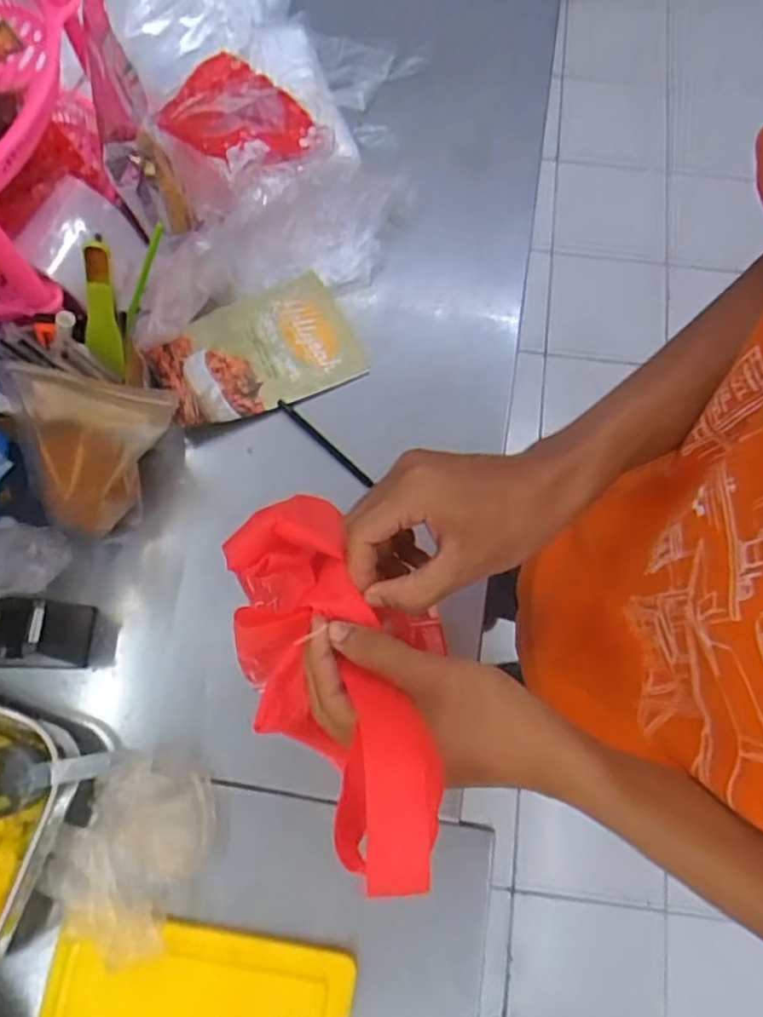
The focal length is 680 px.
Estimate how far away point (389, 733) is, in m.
0.34
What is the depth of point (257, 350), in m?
0.69
